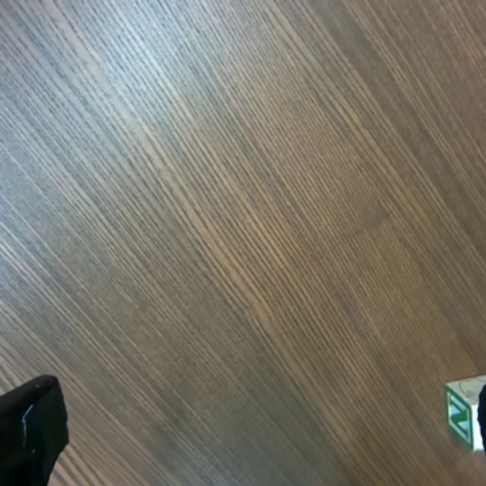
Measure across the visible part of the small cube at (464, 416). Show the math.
True size ~ 3.8 cm
Edge pixels: (460, 439), (471, 378)
Size in the image = sqrt((471 - 460)**2 + (439 - 378)**2) = 62 px
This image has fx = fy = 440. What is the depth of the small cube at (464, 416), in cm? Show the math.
Depth = focal length * true size / size in the image = 440 * 3.8 / 62 = 27.0 cm
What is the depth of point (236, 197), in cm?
24.1
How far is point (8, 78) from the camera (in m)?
0.22
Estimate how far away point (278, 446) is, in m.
0.26
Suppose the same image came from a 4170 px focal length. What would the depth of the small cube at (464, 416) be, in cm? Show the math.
Depth = focal length * true size / size in the image = 4170 * 3.8 / 62 = 255.6 cm
